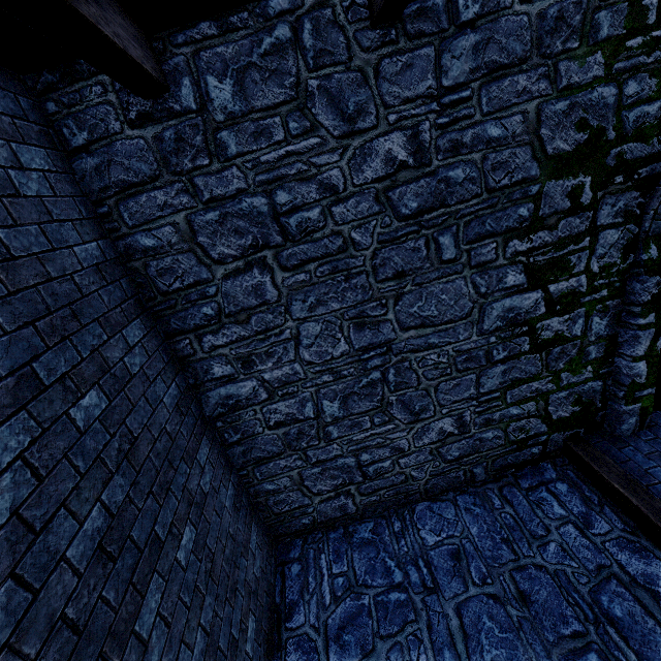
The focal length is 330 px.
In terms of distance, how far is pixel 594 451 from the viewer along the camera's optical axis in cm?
450

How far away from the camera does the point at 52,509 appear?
1.81 meters

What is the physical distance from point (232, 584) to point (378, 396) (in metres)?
2.52

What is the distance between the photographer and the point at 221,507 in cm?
366

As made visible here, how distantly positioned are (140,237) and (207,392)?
1823mm

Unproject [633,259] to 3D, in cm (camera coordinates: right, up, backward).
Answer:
(354, 83, -386)

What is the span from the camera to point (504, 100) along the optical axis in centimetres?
310

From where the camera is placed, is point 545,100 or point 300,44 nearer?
point 300,44

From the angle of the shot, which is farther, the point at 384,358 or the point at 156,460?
the point at 384,358

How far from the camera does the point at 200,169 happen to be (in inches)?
119

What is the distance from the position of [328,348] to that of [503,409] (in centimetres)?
259

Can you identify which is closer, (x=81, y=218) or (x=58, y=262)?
(x=58, y=262)

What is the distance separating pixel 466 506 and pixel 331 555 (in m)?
2.02

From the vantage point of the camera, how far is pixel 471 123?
3.14 metres

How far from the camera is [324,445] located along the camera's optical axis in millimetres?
4379

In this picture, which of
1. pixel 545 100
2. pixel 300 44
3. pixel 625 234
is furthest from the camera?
pixel 625 234

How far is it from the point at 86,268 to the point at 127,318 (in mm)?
538

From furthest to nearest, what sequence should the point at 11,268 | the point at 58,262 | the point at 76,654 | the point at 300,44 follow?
1. the point at 300,44
2. the point at 58,262
3. the point at 11,268
4. the point at 76,654

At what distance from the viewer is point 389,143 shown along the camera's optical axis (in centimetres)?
312

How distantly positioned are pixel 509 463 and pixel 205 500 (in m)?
4.21

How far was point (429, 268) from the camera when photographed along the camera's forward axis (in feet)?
11.9

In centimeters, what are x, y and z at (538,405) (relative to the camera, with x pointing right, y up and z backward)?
(285, -102, -452)

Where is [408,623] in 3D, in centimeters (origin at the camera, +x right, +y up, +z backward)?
(87, -327, -369)
